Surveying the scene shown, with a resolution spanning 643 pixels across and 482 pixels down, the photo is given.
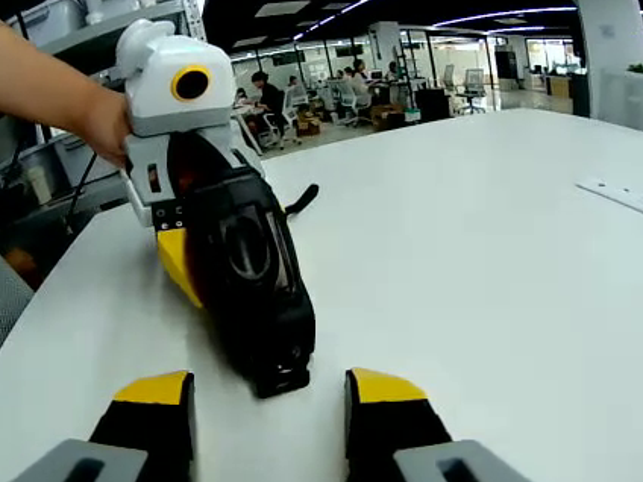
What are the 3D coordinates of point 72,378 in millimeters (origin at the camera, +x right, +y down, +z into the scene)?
(-144, 87, 136)

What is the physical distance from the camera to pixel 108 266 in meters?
0.270

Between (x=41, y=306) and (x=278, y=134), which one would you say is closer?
(x=41, y=306)

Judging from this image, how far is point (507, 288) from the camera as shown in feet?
0.544

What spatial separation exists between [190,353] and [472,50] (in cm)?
679.3

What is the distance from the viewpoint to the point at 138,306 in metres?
0.202

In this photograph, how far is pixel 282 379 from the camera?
12.6 cm

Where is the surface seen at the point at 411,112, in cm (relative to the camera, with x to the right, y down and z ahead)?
(127.7, -170.7, 401.4)

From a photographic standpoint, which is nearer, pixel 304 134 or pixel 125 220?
pixel 125 220

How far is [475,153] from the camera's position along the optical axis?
1.346 ft

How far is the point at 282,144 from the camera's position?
13.885 feet

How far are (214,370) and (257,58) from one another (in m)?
5.690

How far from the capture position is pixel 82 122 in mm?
212

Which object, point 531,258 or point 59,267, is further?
point 59,267

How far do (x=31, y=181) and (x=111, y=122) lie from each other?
1.143 meters

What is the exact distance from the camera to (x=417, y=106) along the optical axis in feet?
13.389

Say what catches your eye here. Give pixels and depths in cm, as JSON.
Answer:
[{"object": "case", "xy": [244, 258], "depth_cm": 12.1}]

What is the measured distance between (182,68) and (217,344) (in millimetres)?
165
